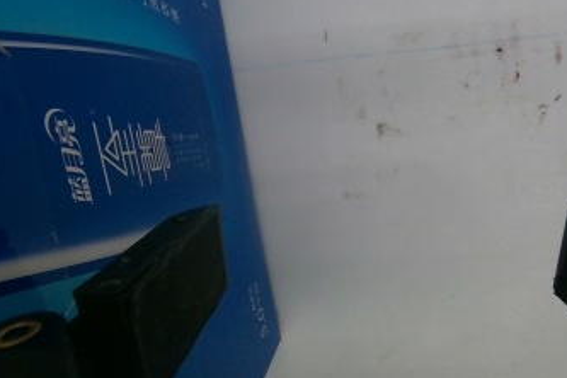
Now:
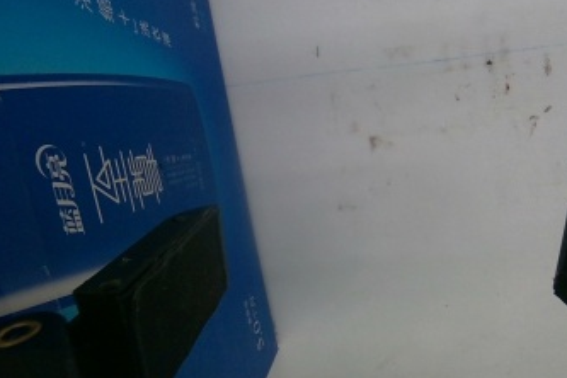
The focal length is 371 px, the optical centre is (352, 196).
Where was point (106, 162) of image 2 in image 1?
[114, 133]
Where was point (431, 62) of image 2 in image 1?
[441, 48]
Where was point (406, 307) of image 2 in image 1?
[410, 297]
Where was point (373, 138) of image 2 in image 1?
[381, 125]
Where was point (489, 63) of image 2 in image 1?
[499, 50]
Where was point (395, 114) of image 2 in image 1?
[404, 101]
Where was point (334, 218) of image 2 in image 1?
[340, 206]
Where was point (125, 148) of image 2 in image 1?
[133, 121]
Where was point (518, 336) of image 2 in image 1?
[523, 327]
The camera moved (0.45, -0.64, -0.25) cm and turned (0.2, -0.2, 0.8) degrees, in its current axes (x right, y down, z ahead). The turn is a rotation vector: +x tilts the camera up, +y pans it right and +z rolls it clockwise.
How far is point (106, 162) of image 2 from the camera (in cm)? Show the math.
Match in image 1: (114, 133)
Lens distortion: small
Corrected for the turn = (114, 133) rotated by (-0.2, 0.2, -0.8) degrees = (115, 138)
Shift in y = 138 - 162 = -24 px
Pixels from centre = 138 - 196 = -58 px
Depth = (focal length · move down - pixels from centre · move ahead) / shift = (371 · (-0.64) - (-58) · (-0.25)) / (-24) = (-237.44 - 14.5) / (-24) = -251.94 / (-24) = 10.5 cm
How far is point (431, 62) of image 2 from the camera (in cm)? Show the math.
Match in image 1: (441, 48)
Lens distortion: small
Corrected for the turn = (441, 48) rotated by (-0.2, 0.2, -0.8) degrees = (440, 48)
Shift in y = 48 - 62 = -14 px
Pixels from centre = 48 - 196 = -148 px
Depth = (focal length · move down - pixels from centre · move ahead) / shift = (371 · (-0.64) - (-148) · (-0.25)) / (-14) = (-237.44 - 37) / (-14) = -274.44 / (-14) = 19.6 cm
